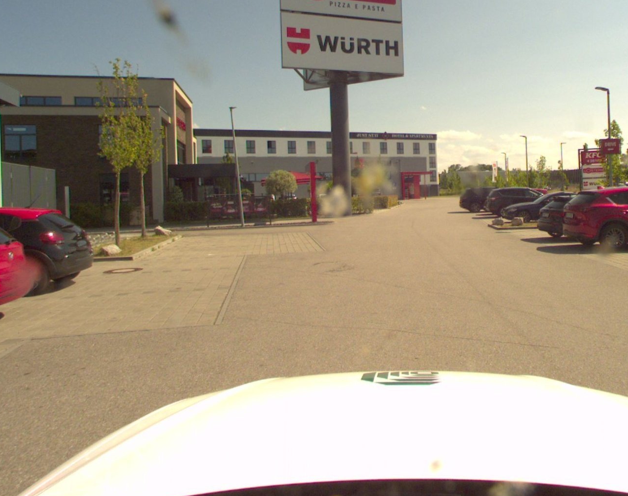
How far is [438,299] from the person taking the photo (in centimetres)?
686

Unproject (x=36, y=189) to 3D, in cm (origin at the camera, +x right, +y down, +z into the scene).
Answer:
(-1139, -261, 2217)

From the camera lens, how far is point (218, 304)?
7.42m

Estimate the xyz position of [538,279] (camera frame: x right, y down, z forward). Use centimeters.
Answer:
(403, 58, 801)

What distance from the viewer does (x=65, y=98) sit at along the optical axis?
32849mm

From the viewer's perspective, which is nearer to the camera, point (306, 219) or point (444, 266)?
point (444, 266)

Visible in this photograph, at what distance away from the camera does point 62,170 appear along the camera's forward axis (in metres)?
30.0

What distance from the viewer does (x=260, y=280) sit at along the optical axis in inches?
363

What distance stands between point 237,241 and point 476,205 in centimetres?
1972

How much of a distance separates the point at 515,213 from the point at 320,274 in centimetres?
1480

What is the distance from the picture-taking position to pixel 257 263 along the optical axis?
1176cm

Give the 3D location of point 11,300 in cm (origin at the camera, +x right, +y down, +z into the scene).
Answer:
(-373, 60, 690)

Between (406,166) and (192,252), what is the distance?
202ft

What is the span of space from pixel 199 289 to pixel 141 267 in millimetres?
3895

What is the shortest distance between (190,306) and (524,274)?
19.0 feet

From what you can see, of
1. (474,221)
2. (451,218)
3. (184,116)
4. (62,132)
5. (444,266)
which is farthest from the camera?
(184,116)

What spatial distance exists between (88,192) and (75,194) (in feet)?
2.13

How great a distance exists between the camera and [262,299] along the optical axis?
298 inches

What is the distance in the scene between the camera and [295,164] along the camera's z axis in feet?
223

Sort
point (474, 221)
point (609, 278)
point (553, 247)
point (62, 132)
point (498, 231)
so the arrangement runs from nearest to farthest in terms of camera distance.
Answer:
point (609, 278)
point (553, 247)
point (498, 231)
point (474, 221)
point (62, 132)

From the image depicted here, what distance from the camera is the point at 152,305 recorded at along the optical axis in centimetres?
758

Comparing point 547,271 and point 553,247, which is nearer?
point 547,271
